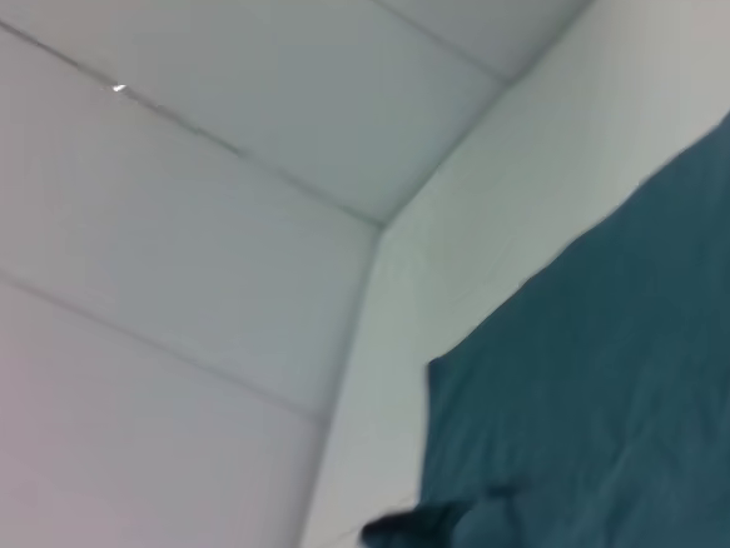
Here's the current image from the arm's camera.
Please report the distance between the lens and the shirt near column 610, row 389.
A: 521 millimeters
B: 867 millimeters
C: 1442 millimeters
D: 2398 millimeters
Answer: A
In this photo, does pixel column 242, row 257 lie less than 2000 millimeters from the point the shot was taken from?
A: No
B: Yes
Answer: B
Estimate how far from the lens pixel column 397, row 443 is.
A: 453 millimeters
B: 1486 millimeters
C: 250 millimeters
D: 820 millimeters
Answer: D
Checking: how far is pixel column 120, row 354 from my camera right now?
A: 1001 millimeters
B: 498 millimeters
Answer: A
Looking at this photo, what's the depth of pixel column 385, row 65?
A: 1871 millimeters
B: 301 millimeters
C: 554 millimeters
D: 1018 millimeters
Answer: D
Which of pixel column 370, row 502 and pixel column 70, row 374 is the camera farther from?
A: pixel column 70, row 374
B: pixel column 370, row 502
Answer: A
